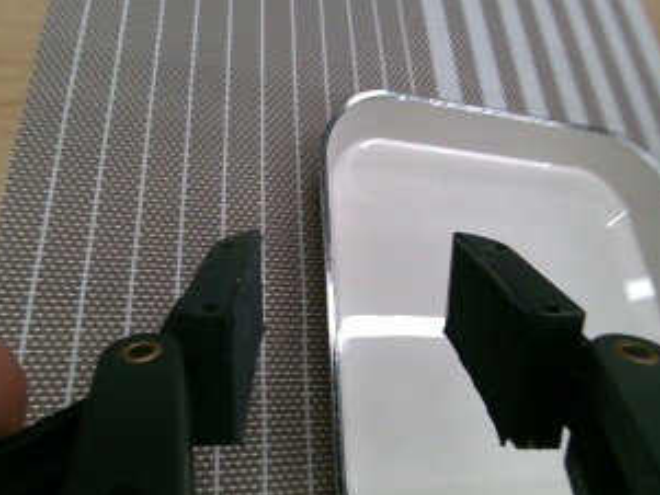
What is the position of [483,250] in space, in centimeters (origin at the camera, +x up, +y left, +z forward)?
(-0.1, -3.0, 9.3)

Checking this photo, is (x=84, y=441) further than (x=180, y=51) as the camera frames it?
No

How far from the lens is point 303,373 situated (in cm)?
14.0

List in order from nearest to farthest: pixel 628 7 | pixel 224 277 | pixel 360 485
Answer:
pixel 224 277
pixel 360 485
pixel 628 7

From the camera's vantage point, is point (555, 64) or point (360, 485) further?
point (555, 64)

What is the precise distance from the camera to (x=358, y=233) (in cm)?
16.3

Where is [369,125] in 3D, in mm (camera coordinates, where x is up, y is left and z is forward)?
(44, -14, 173)

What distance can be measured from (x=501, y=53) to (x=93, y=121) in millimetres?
179

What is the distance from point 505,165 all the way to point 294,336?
0.115 meters

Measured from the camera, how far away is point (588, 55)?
244mm

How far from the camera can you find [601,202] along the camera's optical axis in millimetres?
206

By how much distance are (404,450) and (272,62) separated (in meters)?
0.142

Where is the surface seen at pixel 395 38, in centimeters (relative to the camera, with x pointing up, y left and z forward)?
(9.0, -2.8, 20.4)

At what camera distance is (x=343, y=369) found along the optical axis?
144 mm

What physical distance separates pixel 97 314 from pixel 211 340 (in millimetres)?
72

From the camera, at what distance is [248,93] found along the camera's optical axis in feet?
0.558

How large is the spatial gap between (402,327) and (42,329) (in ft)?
0.341

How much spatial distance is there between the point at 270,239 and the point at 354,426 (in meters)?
0.062

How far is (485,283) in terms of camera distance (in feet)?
0.285

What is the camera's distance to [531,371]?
75 mm

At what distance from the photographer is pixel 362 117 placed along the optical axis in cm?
16.9

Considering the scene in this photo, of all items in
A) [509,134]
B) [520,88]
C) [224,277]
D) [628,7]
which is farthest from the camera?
[628,7]

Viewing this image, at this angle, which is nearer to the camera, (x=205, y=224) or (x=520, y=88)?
(x=205, y=224)
